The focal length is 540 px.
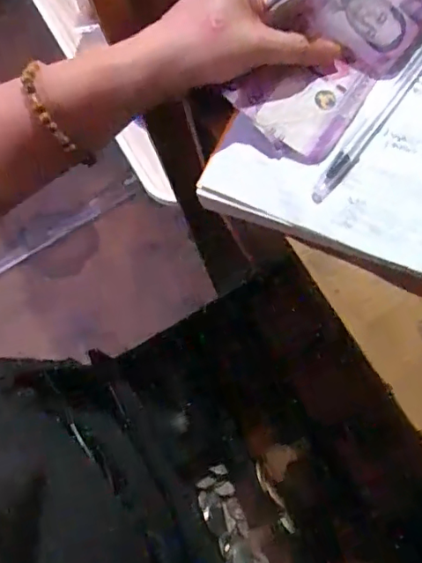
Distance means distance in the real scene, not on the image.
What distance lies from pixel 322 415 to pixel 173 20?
303 millimetres

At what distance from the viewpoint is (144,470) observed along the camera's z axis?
42.0 cm

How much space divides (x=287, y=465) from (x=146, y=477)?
106mm

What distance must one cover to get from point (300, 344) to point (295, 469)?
9.3cm

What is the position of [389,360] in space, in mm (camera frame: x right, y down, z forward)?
(96, 42, 285)

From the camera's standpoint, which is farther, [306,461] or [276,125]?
[306,461]

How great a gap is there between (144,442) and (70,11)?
646mm

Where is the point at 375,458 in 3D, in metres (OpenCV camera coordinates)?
(0.124, 0.132, 0.407)

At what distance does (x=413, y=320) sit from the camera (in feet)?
0.952

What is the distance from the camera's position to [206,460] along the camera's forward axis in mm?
426

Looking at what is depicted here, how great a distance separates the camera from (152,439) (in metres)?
0.424

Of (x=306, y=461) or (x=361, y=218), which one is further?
(x=306, y=461)

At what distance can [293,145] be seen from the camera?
0.322 meters

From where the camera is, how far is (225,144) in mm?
331

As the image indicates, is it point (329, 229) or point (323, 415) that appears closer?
point (329, 229)

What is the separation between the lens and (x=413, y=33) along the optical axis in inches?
12.89

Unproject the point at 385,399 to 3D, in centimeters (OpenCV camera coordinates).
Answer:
(13.4, 9.0, 41.3)

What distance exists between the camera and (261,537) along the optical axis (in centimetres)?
41.5

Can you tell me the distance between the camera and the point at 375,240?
0.301 m

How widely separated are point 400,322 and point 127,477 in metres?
0.238

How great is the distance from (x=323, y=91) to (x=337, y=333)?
0.194m
